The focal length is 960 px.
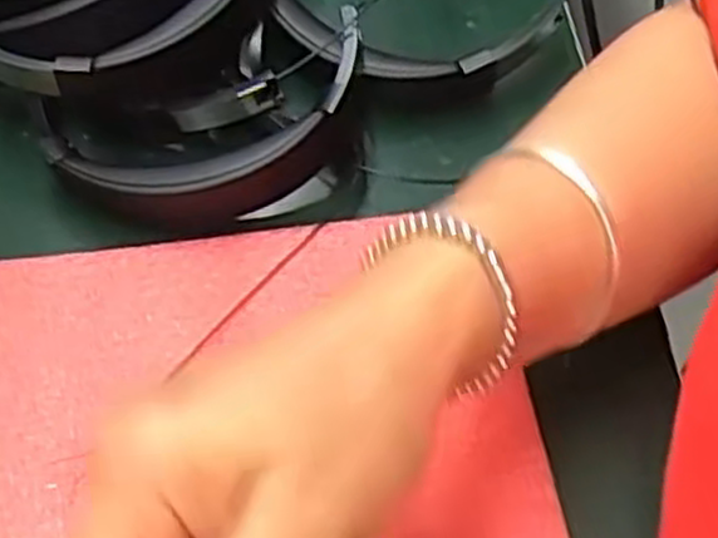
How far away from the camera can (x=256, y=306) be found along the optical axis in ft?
1.189

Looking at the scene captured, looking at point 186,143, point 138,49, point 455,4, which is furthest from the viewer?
point 455,4

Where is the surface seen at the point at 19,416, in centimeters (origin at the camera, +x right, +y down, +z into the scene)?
(-12.1, 5.3, 33.5)

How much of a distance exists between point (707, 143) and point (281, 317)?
0.160 metres

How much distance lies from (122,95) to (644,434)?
236mm

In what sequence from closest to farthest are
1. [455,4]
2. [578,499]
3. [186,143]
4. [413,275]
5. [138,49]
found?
[413,275] → [578,499] → [138,49] → [186,143] → [455,4]

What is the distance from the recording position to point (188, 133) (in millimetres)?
405

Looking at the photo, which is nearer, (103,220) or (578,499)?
(578,499)

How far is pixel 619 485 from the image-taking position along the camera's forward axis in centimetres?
32.5

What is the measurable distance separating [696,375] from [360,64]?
20.7 centimetres

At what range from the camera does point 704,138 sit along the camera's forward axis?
316mm

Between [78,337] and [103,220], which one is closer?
[78,337]

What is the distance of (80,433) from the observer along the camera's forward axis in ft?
1.083

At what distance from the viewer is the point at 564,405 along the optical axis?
329 millimetres

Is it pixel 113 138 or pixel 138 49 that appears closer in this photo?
pixel 138 49

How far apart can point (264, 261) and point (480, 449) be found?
11.1cm

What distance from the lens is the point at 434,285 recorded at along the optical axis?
9.53 inches

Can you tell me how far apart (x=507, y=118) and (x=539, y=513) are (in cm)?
20.2

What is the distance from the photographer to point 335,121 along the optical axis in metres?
0.378

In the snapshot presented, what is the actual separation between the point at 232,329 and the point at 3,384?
86 mm

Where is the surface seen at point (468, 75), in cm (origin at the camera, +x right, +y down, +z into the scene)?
(4.7, -8.4, 41.5)

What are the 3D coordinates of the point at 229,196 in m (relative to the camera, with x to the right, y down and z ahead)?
(-0.051, -0.029, 0.375)

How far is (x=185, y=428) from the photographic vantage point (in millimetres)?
201
